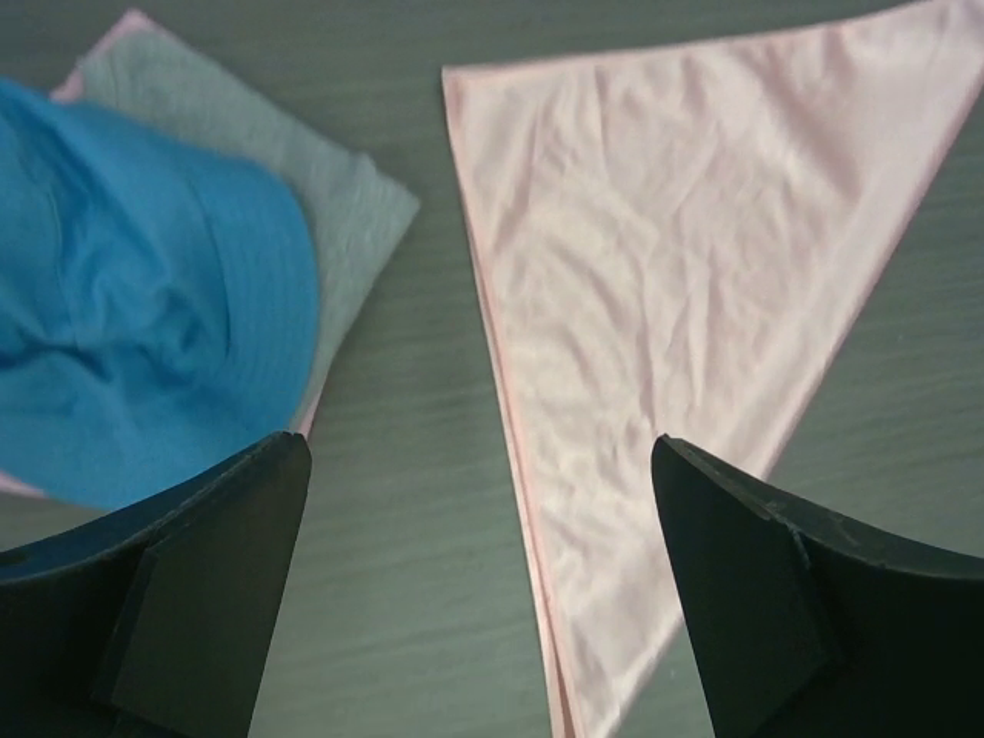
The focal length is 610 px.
**Give the distance from the end effector fingertips to the blue cloth at (159, 269). Give it in centimeters.**
22.5

**Is the pale pink cloth at (692, 211) left or right of the gripper, and by how much in centimeters? Use signs: + is right.**
14.5

**From the wrist camera view, how far is the grey cloth at (148, 77) from the fingertips in centimeters?**
34.9

